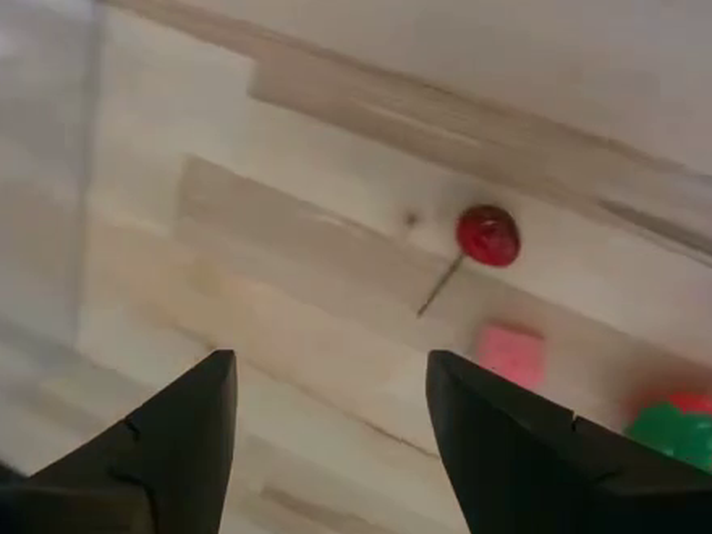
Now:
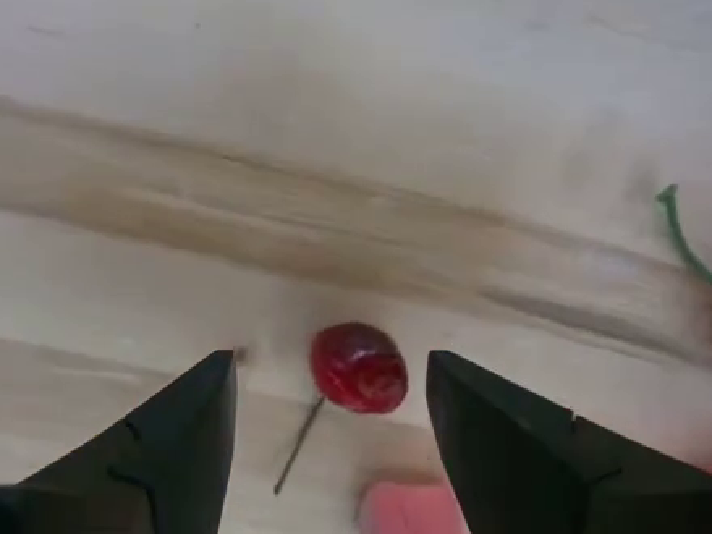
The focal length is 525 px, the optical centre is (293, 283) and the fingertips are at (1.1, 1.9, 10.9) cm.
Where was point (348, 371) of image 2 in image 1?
[481, 239]
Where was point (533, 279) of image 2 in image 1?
[638, 195]
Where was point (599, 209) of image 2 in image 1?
[701, 147]
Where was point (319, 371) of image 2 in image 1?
[461, 236]
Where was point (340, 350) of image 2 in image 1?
[478, 221]
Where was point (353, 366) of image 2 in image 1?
[485, 236]
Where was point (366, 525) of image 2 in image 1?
[477, 356]
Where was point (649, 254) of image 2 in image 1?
out of view
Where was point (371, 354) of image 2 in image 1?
[498, 226]
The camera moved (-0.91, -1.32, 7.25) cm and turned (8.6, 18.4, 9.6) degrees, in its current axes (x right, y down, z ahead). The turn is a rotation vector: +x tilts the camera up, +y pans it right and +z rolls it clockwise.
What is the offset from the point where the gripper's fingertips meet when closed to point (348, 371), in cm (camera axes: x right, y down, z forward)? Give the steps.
Same point in image 1: (481, 239)
Lens distortion: small
Corrected for the turn = (481, 239) rotated by (-8.6, -18.4, -9.6) degrees = (302, 303)
Parallax in y = 303 − 371 = -68 px
Pixels from centre = 303 − 283 = 20 px
Depth = (focal length × move down − pixels from centre × move ahead) ÷ parallax = (525 × (-1.32) − 20 × 7.25) ÷ (-68) = (-693 − 145) ÷ (-68) = -838 ÷ (-68) = 12.3 cm
Right of the camera = (x − centre x) × depth ÷ focal length = (348 − 293) × 12.3 ÷ 525 = 1.3 cm
Down from the camera = (y − centre y) × depth ÷ focal length = (371 − 283) × 12.3 ÷ 525 = 2.1 cm
From the fingertips = (right, down, depth) − fingertips = (1.3, 2.1, 12.3) − (1.1, 1.9, 10.9) = (0.2, 0.2, 1.4) cm
Between the fingers? maybe
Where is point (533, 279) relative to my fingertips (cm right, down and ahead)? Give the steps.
Same point in image 1: (638, 195)
Lens distortion: small
Corrected for the turn = (638, 195) rotated by (-8.6, -18.4, -9.6) degrees = (420, 246)
Parallax in x = 420 − 533 = -113 px
Pixels from centre = 420 − 293 = 127 px
Depth = (focal length × move right − pixels from centre × move ahead) ÷ parallax = (525 × (-0.91) − 127 × 7.25) ÷ (-113) = (-477.75 − 920.75) ÷ (-113) = -1398.5 ÷ (-113) = 12.4 cm
Right of the camera = (x − centre x) × depth ÷ focal length = (533 − 293) × 12.4 ÷ 525 = 5.7 cm
Down from the camera = (y − centre y) × depth ÷ focal length = (279 − 283) × 12.4 ÷ 525 = -0.1 cm
From the fingertips = (right, down, depth) − fingertips = (5.7, -0.1, 12.4) − (1.1, 1.9, 10.9) = (4.6, -2.0, 1.5) cm
Between the fingers? no
